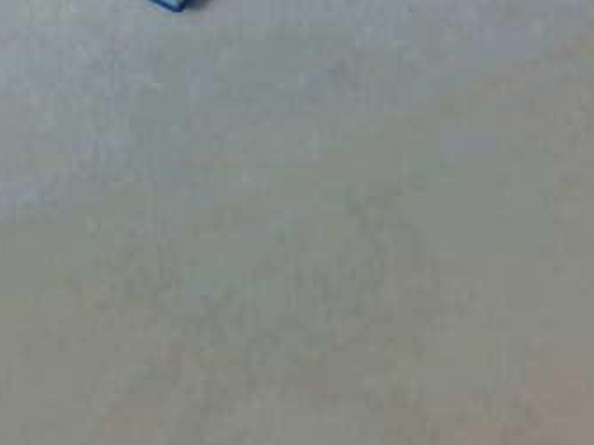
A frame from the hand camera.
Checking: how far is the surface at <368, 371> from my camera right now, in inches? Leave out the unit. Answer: 14.1
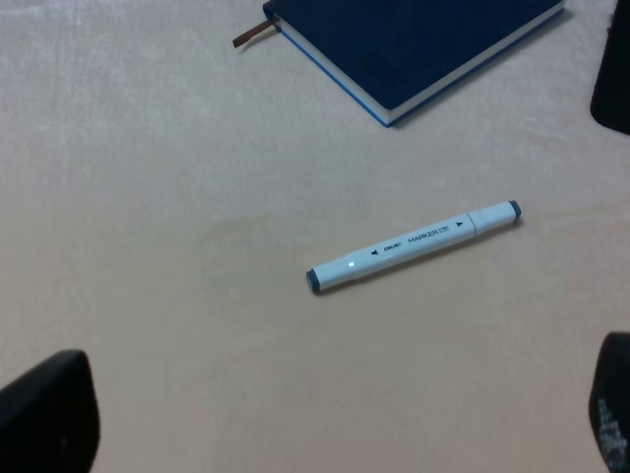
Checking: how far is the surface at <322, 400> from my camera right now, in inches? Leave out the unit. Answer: 13.2
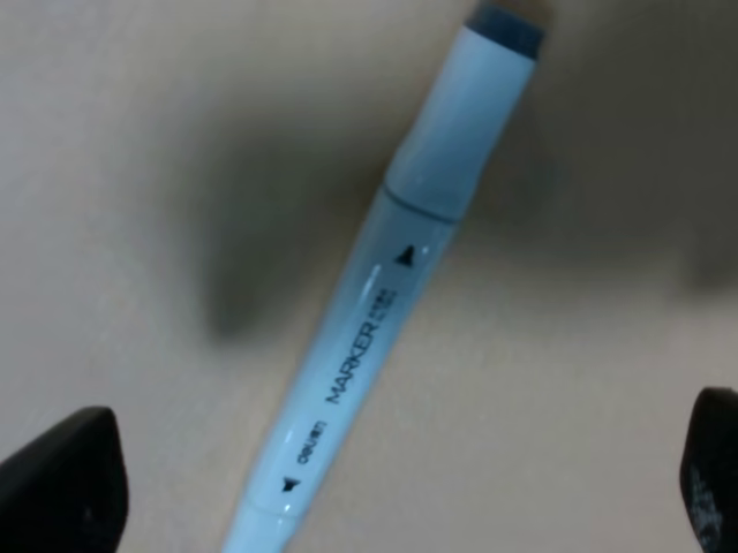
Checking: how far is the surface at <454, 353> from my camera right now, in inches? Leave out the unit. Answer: 6.3
